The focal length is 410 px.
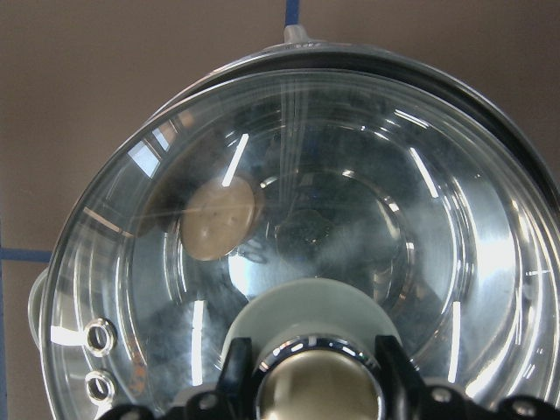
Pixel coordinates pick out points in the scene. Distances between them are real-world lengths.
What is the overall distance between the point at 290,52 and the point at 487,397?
0.204m

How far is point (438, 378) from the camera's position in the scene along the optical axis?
0.792 ft

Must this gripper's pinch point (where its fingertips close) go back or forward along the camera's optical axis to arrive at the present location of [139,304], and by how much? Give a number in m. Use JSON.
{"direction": "forward", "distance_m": 0.070}

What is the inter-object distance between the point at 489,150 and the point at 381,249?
0.338ft

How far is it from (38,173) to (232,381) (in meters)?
0.293

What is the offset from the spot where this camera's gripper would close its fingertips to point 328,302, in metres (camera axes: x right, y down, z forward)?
(0.007, -0.022, -0.001)

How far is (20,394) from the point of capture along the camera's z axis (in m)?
0.358

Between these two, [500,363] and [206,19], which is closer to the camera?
[500,363]

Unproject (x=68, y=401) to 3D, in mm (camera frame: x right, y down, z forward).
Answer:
(-103, 92, 196)

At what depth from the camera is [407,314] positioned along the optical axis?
0.270 metres

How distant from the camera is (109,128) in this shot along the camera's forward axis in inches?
12.80

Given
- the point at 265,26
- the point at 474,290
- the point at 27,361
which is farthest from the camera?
the point at 27,361

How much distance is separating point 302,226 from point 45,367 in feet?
0.536

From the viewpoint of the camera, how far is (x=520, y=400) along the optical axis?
0.103m

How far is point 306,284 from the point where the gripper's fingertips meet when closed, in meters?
0.028

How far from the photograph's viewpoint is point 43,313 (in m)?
0.197

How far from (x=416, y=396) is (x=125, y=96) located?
29.9 cm

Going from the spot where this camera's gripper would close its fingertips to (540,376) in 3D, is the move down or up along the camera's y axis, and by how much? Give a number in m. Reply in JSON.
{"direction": "down", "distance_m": 0.024}

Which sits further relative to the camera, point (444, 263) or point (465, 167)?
point (444, 263)

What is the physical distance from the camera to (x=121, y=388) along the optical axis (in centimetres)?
21.1

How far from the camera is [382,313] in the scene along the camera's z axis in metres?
0.164

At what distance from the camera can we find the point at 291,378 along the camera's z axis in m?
0.132

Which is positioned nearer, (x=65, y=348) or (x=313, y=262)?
(x=65, y=348)

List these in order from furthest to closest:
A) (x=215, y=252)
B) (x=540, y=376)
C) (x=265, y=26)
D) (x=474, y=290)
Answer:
(x=265, y=26)
(x=215, y=252)
(x=474, y=290)
(x=540, y=376)

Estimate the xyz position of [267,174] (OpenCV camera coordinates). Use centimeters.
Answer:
(-0.9, -2.2, 25.2)

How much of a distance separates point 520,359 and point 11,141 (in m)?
0.389

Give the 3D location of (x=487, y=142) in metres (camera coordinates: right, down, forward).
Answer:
(0.096, -0.032, 0.189)
